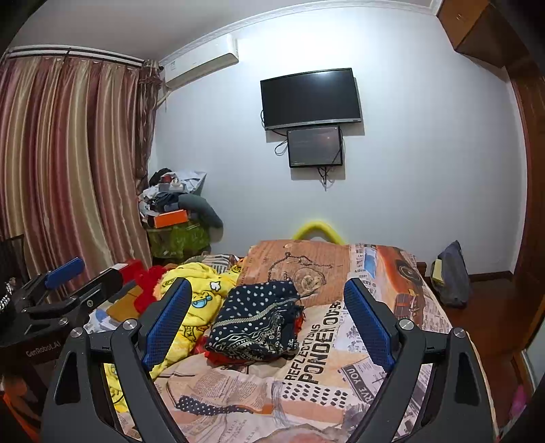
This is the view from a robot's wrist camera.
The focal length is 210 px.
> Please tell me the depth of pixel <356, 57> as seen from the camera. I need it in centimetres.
~111.9 cm
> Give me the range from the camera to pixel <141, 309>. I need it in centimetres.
~61.6 cm
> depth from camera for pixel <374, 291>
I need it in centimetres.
~60.8 cm
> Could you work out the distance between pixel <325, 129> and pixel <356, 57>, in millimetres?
~710 mm
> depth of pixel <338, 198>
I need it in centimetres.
~150.4 cm
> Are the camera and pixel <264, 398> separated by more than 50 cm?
No
